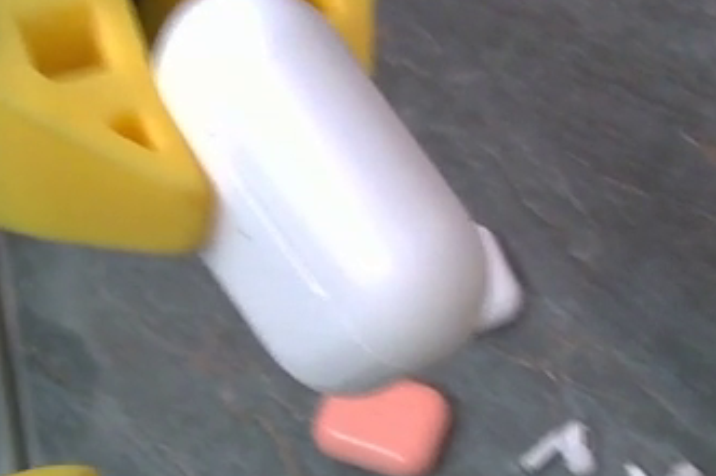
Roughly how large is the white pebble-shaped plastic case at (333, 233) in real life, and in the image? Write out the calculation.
Actual span: about 5.9 cm
Edge pixels: (173, 11), (427, 364)
Span in the image = sqrt((427 - 173)^2 + (364 - 11)^2) = 435 px
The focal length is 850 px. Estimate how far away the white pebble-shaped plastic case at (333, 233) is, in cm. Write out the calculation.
Distance from the camera = focal length * actual span / span in the image = 850 * 5.9 / 435 = 11.5 cm
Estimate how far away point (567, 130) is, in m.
0.508
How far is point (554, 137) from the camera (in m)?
0.505
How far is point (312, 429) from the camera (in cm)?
40.7
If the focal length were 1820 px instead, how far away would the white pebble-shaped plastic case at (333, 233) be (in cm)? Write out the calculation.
Distance from the camera = focal length * actual span / span in the image = 1820 * 5.9 / 435 = 24.7 cm
